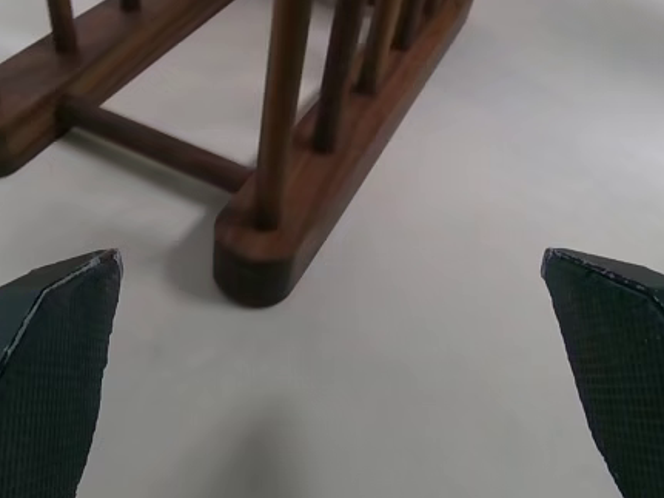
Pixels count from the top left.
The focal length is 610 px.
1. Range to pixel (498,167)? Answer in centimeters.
22
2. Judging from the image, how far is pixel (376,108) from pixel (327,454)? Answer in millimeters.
112
